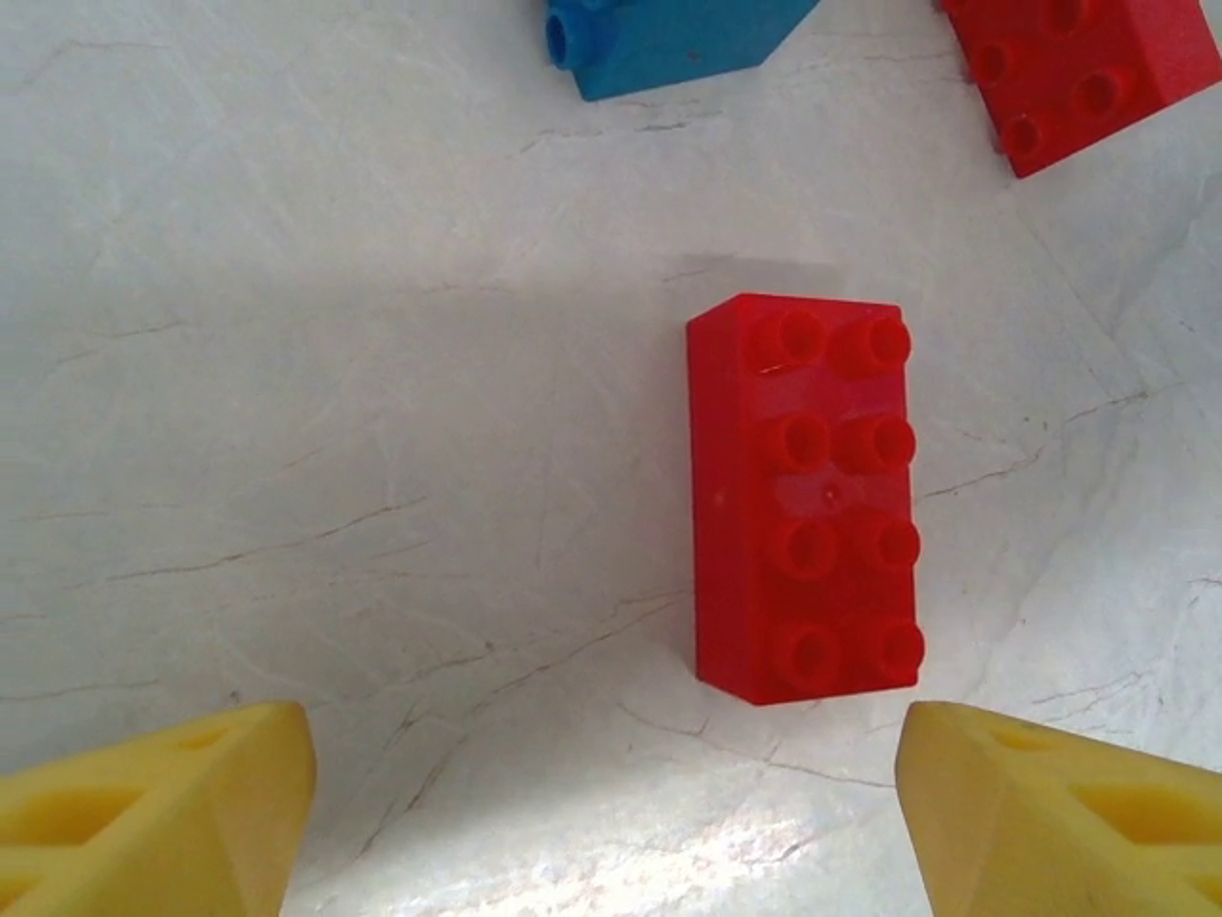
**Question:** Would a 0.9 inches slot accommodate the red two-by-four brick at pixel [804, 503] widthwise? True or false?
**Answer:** False.

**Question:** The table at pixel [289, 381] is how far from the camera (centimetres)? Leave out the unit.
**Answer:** 11.2

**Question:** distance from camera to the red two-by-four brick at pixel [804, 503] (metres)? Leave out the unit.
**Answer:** 0.117

